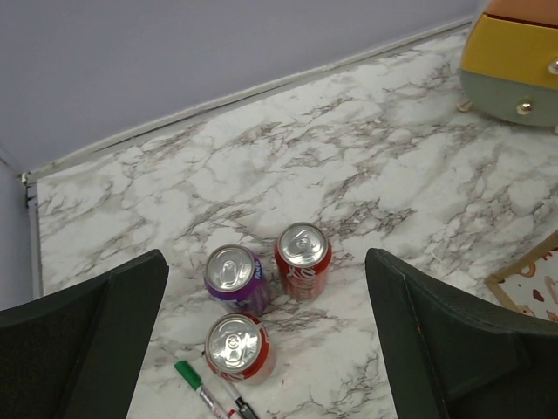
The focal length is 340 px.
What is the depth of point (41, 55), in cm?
49.2
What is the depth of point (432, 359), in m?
0.086
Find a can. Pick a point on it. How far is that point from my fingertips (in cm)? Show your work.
Where the fingertips would meet: pixel (265, 256), depth ≈ 14.9 cm
Can: pixel (302, 248), depth ≈ 36.8 cm
Forward = object depth − fingertip depth = 36.8 − 14.9 = 21.9 cm
Right of the fingertips ≈ 2.9 cm
Down from the fingertips ≈ 1.8 cm
Distance = √(forward² + right² + down²) = √(21.9² + 2.9² + 1.8²) = 22.2 cm
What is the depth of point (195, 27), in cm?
54.4
